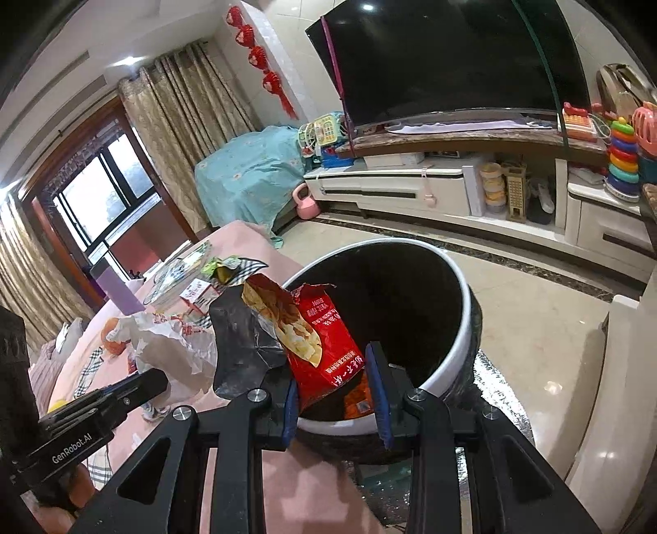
Please estimate how far the red snack bag near 318,333 lies from the spot at 354,98. I need it in centimetres. No need to be exact. -> ~140 cm
Please estimate how far the trash bin near 462,325 lies from the spot at 403,314. I need it in centimetres. No need to be exact. -> ~16 cm
Please estimate how far the spot at 437,288 lies from the spot at 370,193. I need it in centimetres. No need to be exact. -> ~112 cm
Please estimate how far the spot at 403,169 lies from the spot at 319,218. I need it in centimetres. No need to be exact. -> ~87 cm
From where this photo was taken, how far away is the red snack bag near 318,333? I need it in centimetres. No need to be exact. -> ~11 cm
Estimate how far from the lens the spot at 403,314 is. I need it in centimetres. No need to be exact. -> ~31 cm
